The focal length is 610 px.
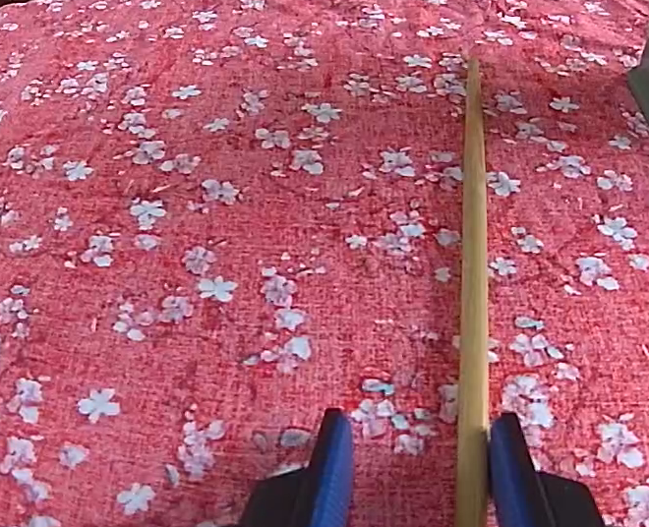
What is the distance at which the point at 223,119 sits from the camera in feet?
0.693

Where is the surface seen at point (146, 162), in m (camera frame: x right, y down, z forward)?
(-0.062, -0.035, 0.202)

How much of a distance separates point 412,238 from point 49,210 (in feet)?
0.390

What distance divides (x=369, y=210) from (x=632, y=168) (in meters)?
0.092

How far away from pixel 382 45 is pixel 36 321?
17.0 centimetres

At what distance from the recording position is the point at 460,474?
0.119m

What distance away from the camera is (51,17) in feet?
0.946

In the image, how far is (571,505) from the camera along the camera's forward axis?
0.082 metres

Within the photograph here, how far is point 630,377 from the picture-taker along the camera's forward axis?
0.133 m

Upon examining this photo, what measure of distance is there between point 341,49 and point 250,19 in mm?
54

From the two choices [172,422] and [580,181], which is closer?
[172,422]

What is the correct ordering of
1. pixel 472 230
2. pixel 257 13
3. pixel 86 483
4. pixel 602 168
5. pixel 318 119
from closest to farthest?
pixel 86 483 → pixel 472 230 → pixel 602 168 → pixel 318 119 → pixel 257 13

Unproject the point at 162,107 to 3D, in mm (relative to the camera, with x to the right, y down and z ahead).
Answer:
(-63, -59, 220)

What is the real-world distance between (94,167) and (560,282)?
0.512 feet

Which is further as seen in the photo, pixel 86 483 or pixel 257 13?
pixel 257 13

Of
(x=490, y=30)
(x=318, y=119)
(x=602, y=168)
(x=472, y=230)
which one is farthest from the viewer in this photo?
(x=490, y=30)

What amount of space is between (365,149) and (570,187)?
0.221 feet

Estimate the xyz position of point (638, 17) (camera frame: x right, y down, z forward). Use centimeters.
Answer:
(15.4, -12.8, 25.9)

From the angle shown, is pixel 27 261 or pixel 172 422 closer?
pixel 172 422

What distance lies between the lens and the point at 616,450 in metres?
0.121

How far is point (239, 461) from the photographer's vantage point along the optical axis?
0.419 feet

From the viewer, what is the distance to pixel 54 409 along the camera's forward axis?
0.139 m

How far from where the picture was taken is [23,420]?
13.7 cm
